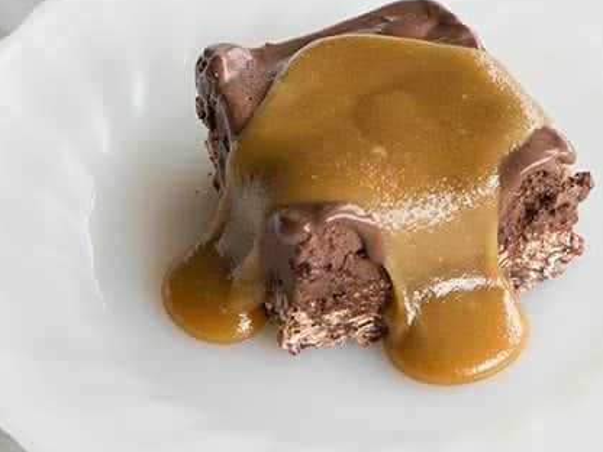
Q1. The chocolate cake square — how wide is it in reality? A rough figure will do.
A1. 66 millimeters

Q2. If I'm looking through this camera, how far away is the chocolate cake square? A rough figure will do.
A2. 501 millimeters

